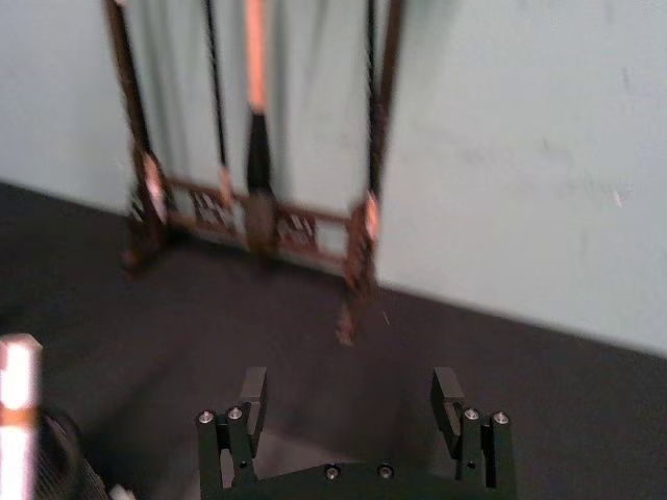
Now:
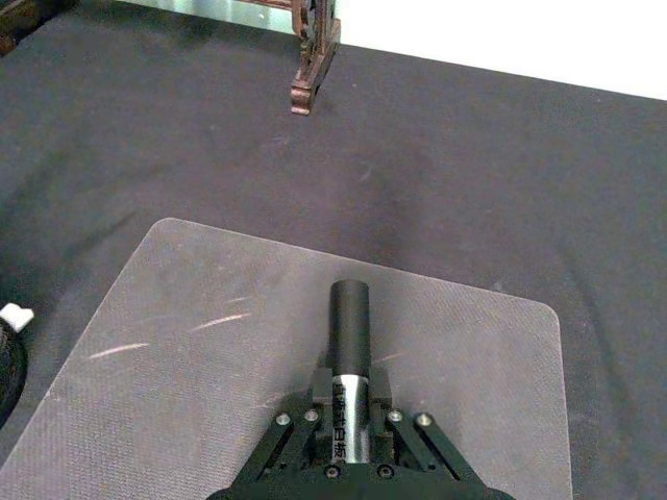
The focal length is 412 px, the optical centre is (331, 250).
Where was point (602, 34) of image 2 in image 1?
[573, 298]
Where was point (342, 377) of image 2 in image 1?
out of view
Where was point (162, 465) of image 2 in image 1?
out of view
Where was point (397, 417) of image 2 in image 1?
on the gripper
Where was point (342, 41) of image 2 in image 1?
[380, 285]
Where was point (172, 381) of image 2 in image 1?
out of view
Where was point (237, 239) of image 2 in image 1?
[293, 448]
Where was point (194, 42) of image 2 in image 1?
[269, 277]
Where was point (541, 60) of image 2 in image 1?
[530, 310]
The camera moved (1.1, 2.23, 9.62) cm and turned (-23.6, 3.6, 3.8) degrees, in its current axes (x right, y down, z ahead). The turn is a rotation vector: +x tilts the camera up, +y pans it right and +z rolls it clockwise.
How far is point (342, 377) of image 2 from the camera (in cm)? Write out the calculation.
Same point in image 1: out of view, so can't triangulate
Depth: about 15.2 cm
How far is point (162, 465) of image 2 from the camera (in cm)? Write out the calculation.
Same point in image 1: out of view, so can't triangulate
Depth: about 16.8 cm
